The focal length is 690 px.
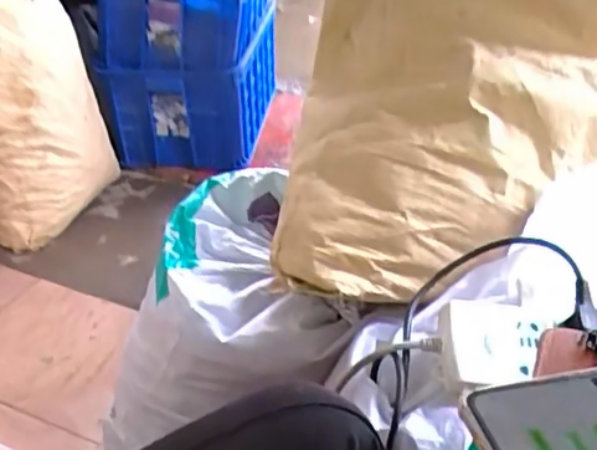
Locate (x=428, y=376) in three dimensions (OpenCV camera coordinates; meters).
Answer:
(0.110, 0.127, 0.609)

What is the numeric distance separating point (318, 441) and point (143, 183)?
5.095 ft

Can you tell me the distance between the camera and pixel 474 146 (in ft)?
2.252

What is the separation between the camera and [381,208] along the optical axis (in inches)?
27.18

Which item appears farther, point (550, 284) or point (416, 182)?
point (416, 182)

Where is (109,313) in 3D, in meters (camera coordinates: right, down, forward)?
(-0.382, 0.179, 1.391)

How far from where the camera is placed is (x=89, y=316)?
1382 millimetres

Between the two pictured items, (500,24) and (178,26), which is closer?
(500,24)

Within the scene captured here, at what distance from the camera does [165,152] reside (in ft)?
6.080

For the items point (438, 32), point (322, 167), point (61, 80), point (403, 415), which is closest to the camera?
point (403, 415)

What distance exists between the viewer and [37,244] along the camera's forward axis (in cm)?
155.9

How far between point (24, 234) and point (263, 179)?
888mm

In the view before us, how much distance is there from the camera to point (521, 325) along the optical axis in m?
0.617

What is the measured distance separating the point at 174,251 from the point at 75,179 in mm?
841

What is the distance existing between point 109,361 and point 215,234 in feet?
1.972

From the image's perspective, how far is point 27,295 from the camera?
1.437 meters

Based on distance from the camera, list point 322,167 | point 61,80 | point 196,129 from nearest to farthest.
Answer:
point 322,167
point 61,80
point 196,129

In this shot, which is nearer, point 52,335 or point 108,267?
point 52,335

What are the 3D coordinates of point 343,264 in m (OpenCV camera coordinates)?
(0.042, 0.037, 0.675)

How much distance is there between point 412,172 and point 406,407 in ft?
0.741

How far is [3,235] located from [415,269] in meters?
1.180

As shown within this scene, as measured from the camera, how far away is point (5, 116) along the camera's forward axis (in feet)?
4.819

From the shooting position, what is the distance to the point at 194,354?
2.445 ft
